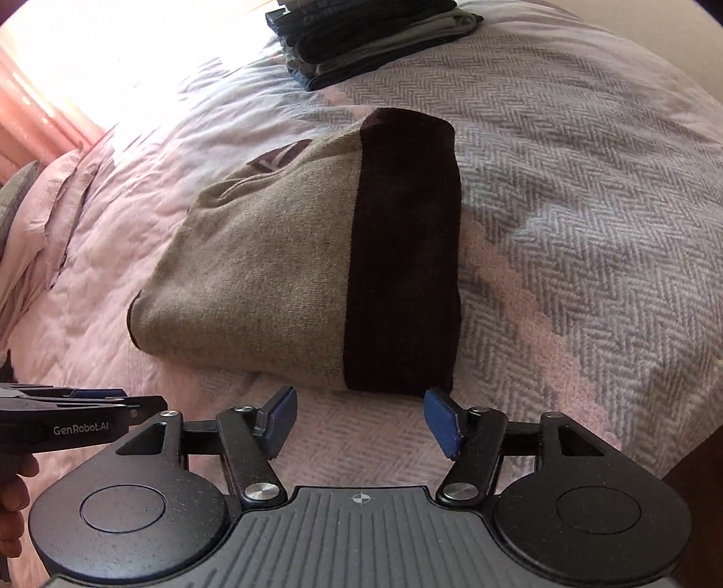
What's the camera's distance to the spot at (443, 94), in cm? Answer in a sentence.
Relative to the camera, the spot at (443, 94) sits at a depth of 31.5 cm.

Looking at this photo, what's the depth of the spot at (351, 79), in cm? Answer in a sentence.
Looking through the camera, the spot at (351, 79) is about 38.8 cm away.

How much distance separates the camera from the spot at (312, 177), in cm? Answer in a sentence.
Relative to the camera, the spot at (312, 177) sits at a depth of 21.5 cm.

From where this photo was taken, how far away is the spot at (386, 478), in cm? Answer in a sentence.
The z-distance from the camera to the spot at (386, 478) is 17.7 cm.

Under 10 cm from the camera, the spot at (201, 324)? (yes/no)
no

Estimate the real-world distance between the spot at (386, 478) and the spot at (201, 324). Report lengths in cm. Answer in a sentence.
A straight line from the spot at (386, 478) to the spot at (201, 324) would be 15.9 cm long.

